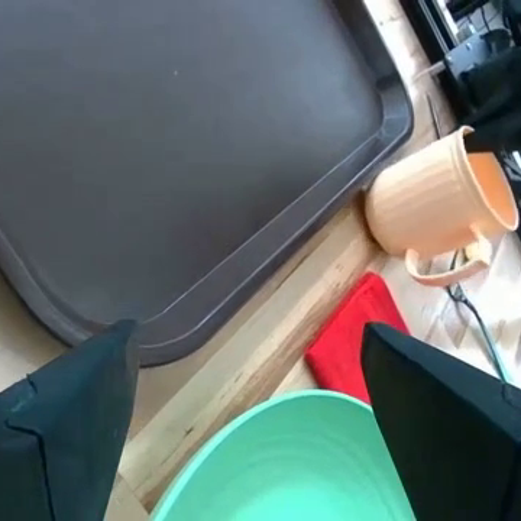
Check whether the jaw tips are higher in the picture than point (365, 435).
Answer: yes
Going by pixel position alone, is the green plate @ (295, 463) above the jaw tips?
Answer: no
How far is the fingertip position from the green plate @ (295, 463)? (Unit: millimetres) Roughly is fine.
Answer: 188 mm
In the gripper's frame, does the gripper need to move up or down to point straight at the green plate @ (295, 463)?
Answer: down
